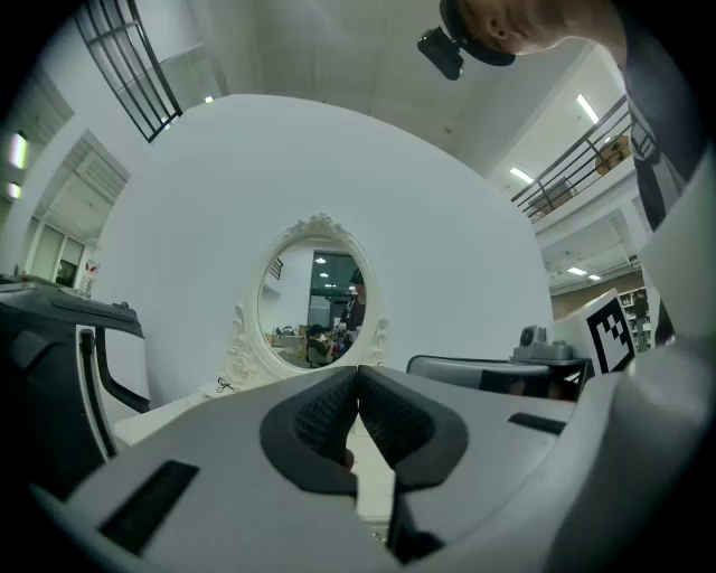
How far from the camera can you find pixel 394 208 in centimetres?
81.2

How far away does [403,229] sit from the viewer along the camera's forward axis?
2.585ft

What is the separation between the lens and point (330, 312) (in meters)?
0.719

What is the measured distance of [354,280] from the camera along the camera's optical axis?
0.752 m

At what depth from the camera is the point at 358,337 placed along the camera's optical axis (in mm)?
662

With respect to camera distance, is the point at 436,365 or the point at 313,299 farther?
the point at 313,299

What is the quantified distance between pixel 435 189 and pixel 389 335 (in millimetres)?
901

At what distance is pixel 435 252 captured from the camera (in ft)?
2.580

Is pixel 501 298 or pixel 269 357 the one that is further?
pixel 501 298

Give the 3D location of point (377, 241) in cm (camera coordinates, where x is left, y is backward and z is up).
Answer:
(-9.8, -75.3, 19.6)

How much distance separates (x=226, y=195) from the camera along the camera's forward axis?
2.473 feet

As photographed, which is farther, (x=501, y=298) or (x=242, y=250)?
(x=501, y=298)

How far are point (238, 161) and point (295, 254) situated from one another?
2.708 feet

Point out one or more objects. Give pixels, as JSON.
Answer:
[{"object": "mirror", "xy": [318, 308]}]

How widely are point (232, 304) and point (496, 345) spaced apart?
1296mm

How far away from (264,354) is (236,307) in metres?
0.226

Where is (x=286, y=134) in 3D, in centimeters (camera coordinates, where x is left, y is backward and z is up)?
(48.9, -91.8, 105.9)

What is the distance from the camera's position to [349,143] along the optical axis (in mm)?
921
